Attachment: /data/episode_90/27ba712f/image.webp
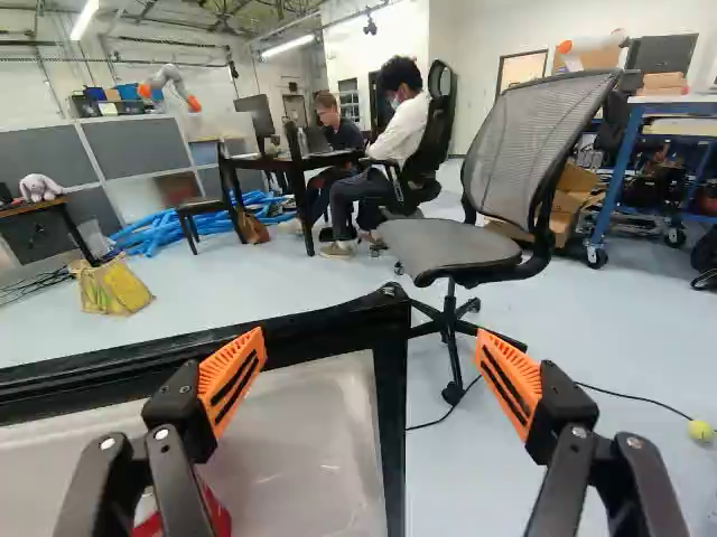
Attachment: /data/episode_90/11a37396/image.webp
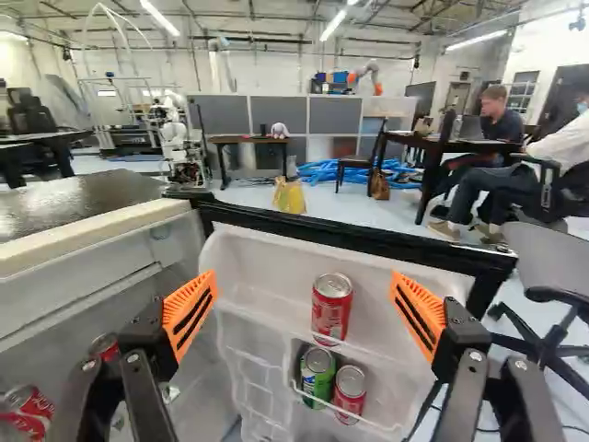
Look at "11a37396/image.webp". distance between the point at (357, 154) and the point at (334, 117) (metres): 0.72
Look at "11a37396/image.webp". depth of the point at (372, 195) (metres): 2.87
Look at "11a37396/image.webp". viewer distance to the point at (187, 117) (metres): 2.83
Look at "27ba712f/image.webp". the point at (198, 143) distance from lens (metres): 3.08
